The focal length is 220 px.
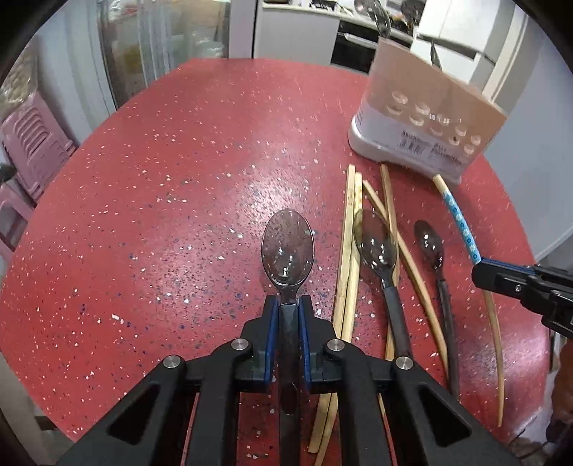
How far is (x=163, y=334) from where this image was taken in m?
0.117

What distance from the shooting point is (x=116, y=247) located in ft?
0.461

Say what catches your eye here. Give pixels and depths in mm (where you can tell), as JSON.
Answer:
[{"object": "red speckled counter", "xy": [178, 214], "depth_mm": 162}, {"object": "dark oven", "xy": [354, 43]}]

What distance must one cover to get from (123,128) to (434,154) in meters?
0.415

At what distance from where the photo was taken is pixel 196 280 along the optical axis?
0.453 feet

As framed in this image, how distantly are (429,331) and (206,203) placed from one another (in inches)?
8.09

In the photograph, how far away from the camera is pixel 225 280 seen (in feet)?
0.463

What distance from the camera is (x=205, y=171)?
18.8cm

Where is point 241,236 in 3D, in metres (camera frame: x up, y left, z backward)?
(0.006, 0.034, -0.158)

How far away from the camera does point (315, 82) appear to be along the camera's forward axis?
34.5cm

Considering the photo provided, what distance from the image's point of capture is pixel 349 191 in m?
0.185

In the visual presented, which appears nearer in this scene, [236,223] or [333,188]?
[236,223]

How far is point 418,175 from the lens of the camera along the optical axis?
22.8cm

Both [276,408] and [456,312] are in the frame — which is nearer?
[276,408]

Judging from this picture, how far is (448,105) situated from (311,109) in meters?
0.192

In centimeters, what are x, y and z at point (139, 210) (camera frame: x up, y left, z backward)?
(3.0, 13.0, -16.0)

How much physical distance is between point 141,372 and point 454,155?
343mm

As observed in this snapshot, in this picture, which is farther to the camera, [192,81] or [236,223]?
[192,81]
